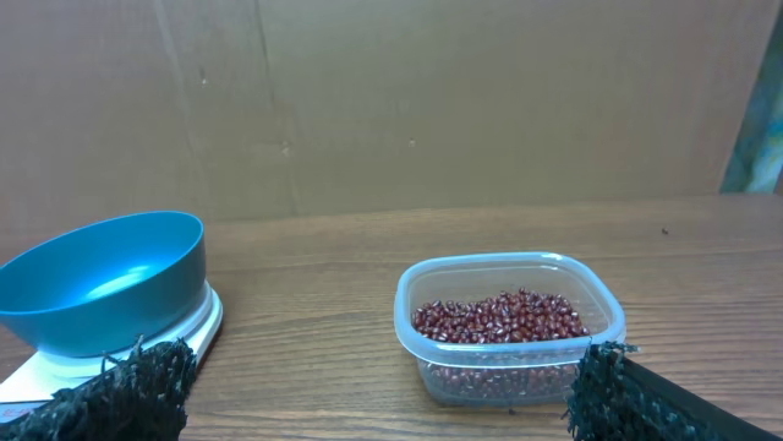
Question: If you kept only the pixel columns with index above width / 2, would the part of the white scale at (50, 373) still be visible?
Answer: no

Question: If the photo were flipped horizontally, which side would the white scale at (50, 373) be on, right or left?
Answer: right

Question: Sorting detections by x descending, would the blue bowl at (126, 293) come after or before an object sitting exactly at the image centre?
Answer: after

